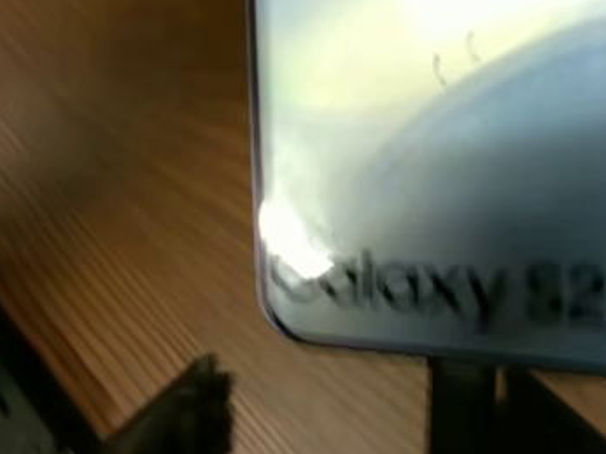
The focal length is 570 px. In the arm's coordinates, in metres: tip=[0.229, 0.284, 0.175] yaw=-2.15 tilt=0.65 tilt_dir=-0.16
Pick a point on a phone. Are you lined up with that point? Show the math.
Phone: pixel (491, 6)
Spot straight below the gripper: (487, 318)
Gap right in the picture ≈ 0.023 m
Gap up in the picture ≈ 0.060 m
Picture right, in the arm's axes = (cos(yaw), sin(yaw)) = (cos(-2.15), sin(-2.15)) = (-0.547, -0.837)
Picture up, in the arm's axes = (-sin(yaw), cos(yaw)) = (0.837, -0.547)
Move = gap right * picture right + gap up * picture up = 0.023 * (-0.547, -0.837) + 0.060 * (0.837, -0.547) = (0.038, -0.052) m
Target = tip + move = (0.229, 0.284) + (0.038, -0.052) = (0.267, 0.232) m
Distance to move = sqrt(0.038^2 + (-0.052)^2) = 0.064 m
Lined up (within 0.02 m)? 0.064 >= 0.02, so no
